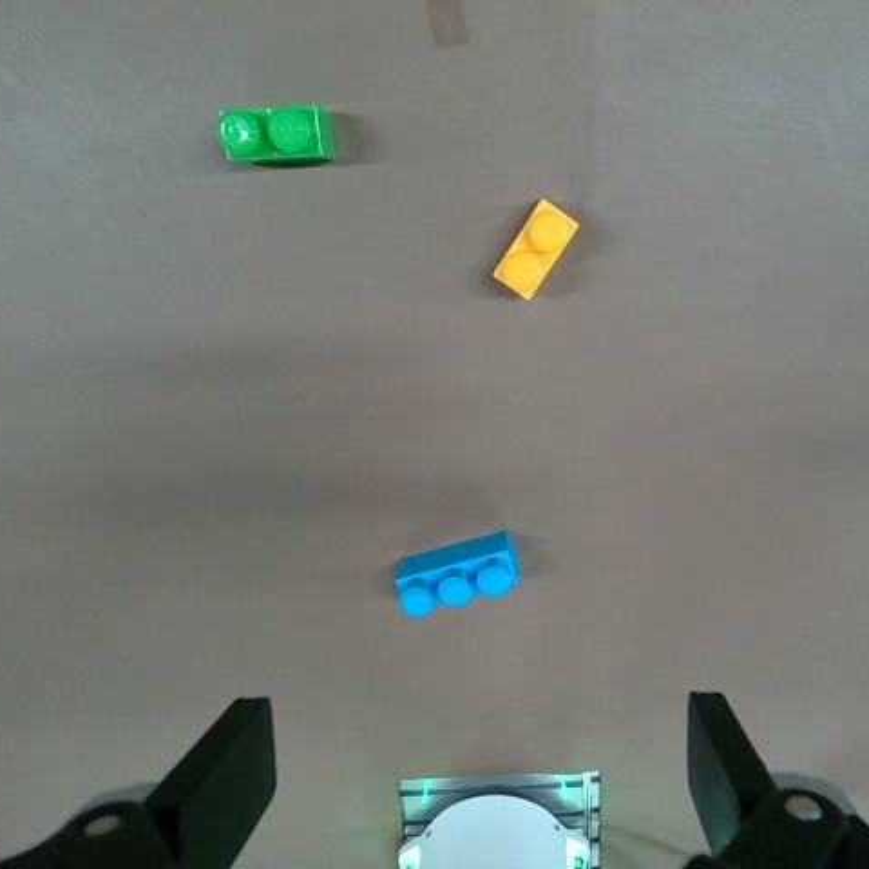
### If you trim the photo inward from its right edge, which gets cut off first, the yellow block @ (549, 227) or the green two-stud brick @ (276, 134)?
the yellow block

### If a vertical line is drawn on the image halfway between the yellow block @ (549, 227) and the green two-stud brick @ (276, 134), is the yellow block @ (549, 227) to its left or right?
right

